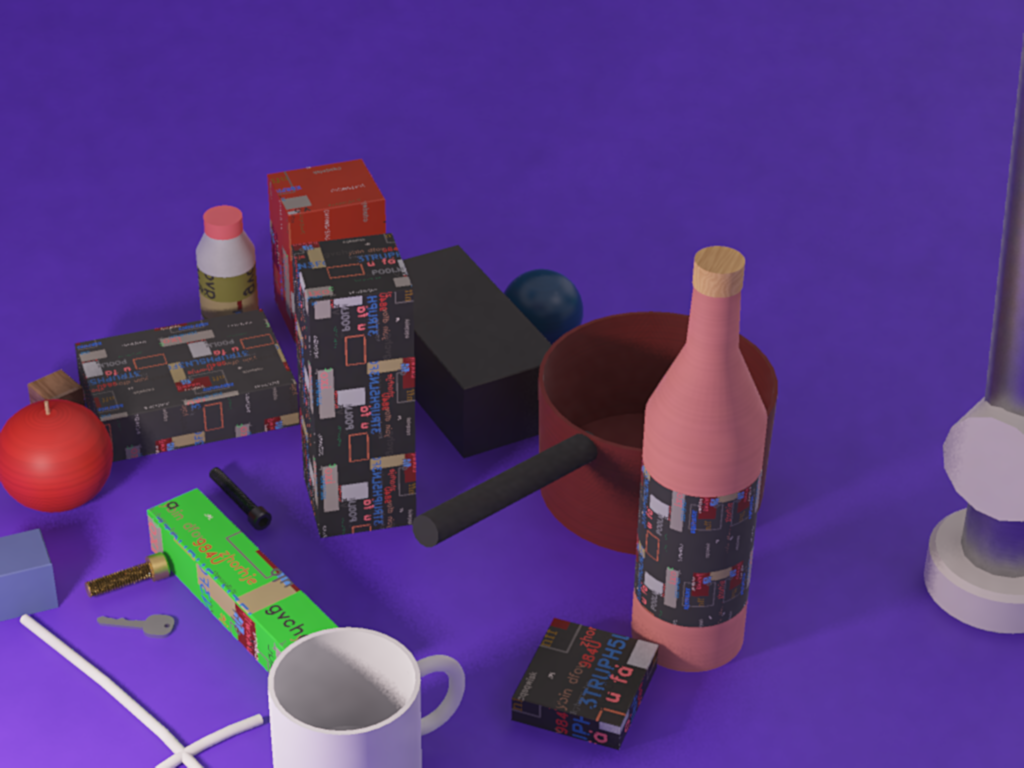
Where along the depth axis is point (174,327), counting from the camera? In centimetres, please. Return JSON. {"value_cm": 166}
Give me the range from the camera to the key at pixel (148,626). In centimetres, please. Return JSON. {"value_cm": 145}
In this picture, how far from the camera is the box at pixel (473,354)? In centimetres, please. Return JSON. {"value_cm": 160}
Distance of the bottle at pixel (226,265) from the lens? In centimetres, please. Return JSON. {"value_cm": 168}
